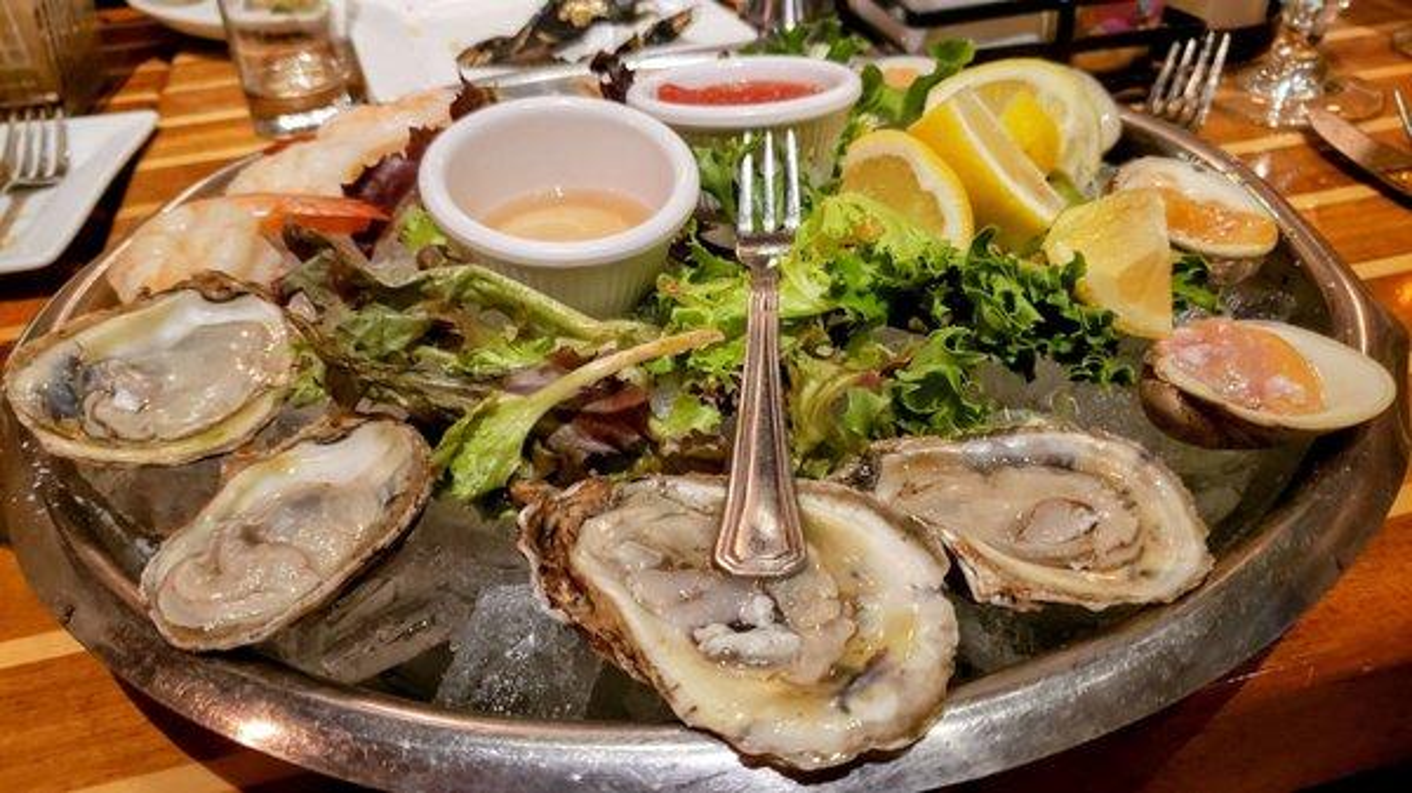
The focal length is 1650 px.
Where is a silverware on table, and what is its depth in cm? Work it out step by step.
Position in the image: (763, 398)
Opposite edges: (758, 572), (768, 130)
Size in pixels = sqrt((768 - 758)^2 + (572 - 130)^2) = 442 px
Actual size ≈ 9.1 cm
Distance from the camera = focal length * actual size / size in pixels = 1650 * 9.1 / 442 = 34.0 cm
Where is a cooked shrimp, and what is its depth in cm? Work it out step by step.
Position in the image: (227, 238)
Opposite edges: (109, 269), (380, 210)
Size in pixels = sqrt((380 - 109)^2 + (269 - 210)^2) = 277 px
Actual size ≈ 7.3 cm
Distance from the camera = focal length * actual size / size in pixels = 1650 * 7.3 / 277 = 43.5 cm
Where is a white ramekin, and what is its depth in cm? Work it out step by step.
Position in the image: (563, 163)
Opposite edges: (422, 158), (685, 222)
Size in pixels = sqrt((685 - 422)^2 + (222 - 158)^2) = 271 px
Actual size ≈ 7.2 cm
Distance from the camera = focal length * actual size / size in pixels = 1650 * 7.2 / 271 = 43.8 cm
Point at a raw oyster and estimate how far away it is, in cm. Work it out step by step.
Position in the image: (756, 634)
Opposite edges: (521, 535), (944, 681)
Size in pixels = sqrt((944 - 521)^2 + (681 - 535)^2) = 447 px
Actual size ≈ 8.7 cm
Distance from the camera = focal length * actual size / size in pixels = 1650 * 8.7 / 447 = 32.1 cm
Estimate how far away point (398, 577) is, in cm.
34.3
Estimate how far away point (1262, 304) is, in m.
0.429
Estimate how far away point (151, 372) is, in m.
0.393
